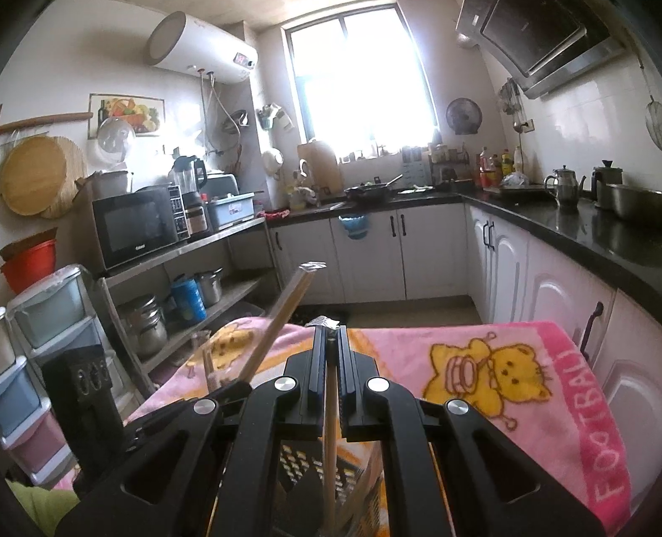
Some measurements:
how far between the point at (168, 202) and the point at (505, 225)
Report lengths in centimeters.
136.0
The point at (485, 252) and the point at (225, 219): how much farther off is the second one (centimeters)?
32.5
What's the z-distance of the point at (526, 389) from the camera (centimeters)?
26.7
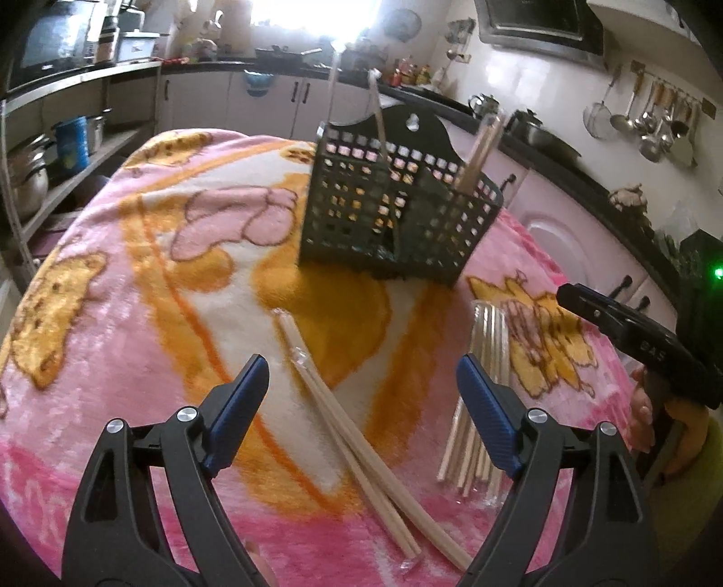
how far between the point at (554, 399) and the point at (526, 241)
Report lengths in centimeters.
36.7
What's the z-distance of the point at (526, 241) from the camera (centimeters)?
48.7
